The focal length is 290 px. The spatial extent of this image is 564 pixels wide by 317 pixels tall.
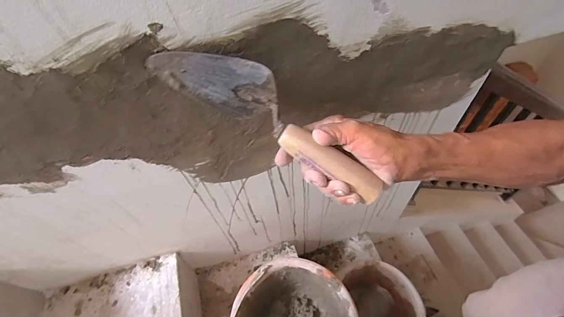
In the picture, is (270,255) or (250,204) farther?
(270,255)

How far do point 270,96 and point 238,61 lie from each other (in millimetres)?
52

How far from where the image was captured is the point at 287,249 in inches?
32.27

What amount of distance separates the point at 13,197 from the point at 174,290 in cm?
34.8

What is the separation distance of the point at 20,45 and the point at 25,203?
264 mm

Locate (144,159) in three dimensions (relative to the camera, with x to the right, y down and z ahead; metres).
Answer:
(-0.198, 0.002, 0.418)

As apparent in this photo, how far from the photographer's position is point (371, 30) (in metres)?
0.36

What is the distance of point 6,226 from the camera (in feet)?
1.44

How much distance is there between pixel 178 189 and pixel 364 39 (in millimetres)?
370

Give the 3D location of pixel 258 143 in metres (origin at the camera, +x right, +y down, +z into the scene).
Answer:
(-0.038, -0.025, 0.469)

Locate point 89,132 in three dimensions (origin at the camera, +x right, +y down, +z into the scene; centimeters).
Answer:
(-23.4, -3.1, 35.3)

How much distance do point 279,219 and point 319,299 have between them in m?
0.22

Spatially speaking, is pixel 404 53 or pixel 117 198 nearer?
pixel 404 53

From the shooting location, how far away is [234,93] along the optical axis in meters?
0.32

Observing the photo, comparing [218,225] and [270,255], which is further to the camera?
[270,255]

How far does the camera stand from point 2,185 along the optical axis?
1.231 feet

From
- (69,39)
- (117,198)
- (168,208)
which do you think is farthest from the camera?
(168,208)

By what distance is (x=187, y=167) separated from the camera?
0.46 meters

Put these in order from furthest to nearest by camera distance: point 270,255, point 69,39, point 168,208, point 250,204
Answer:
point 270,255 > point 250,204 > point 168,208 > point 69,39

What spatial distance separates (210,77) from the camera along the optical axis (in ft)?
1.01

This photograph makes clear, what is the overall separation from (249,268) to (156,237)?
30.3cm

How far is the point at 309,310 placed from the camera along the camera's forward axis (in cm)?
69.0

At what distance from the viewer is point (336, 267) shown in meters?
0.96
